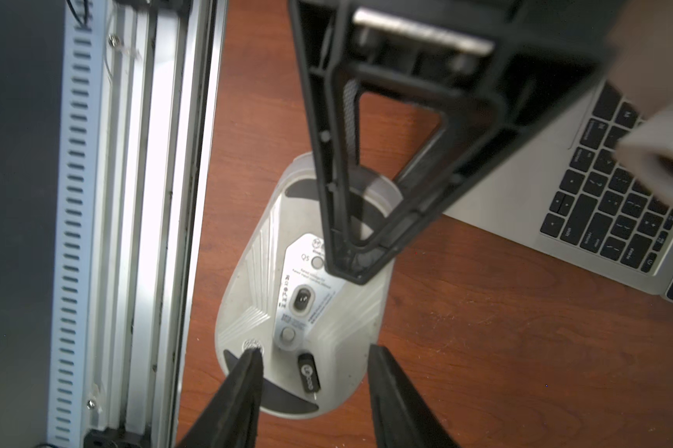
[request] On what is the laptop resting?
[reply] The laptop is resting on a wooden surface.
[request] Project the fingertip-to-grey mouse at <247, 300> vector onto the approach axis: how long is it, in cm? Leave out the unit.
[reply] 1.4
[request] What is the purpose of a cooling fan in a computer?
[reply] A cooling fan moves air through the computer to carry heat away from its components.
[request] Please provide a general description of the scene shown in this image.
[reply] A computer mouse with its underside showing is seen above a reddish-brown wooden surface, with a black open-framed part close to the camera and two dark gripper tips at the bottom edge. Part of a laptop is visible on the right, and a metal rail structure runs along the left side.
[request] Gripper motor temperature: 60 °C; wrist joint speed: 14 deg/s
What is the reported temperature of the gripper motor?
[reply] 60 °C
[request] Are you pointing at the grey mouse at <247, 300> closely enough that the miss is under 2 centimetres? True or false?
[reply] false
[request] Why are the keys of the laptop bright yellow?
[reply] The keys of the laptop are not yellow; they are black.
